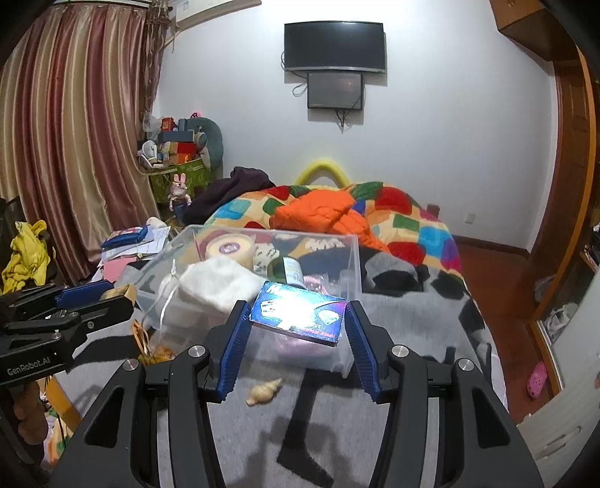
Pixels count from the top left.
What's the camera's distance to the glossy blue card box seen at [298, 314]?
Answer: 11.6 cm from the camera.
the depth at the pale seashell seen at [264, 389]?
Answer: 18.7 cm, roughly.
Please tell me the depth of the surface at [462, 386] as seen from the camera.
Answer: Depth: 5.1 cm.
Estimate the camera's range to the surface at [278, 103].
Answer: The depth is 153.4 cm.
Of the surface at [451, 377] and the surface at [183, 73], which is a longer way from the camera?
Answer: My answer is the surface at [183, 73].
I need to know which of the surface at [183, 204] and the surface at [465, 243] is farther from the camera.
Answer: I'd go with the surface at [465, 243].
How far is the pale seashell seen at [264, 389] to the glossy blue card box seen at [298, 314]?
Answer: It comes to 12.5 cm.
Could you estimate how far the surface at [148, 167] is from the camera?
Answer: The surface at [148, 167] sits about 157.6 cm away.
